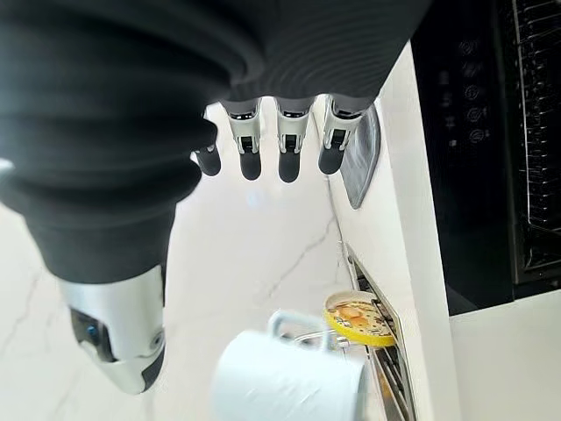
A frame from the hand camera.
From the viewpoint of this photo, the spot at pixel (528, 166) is 34.1 centimetres away.
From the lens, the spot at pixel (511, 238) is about 36.6 centimetres away.
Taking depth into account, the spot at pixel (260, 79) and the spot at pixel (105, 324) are 7.1 centimetres apart.
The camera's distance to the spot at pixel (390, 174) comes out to 31.1 centimetres.
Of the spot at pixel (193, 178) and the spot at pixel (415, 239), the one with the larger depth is the spot at pixel (415, 239).
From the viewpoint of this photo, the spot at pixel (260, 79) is 7.2 centimetres away.
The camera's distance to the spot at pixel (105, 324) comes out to 6.3 centimetres.
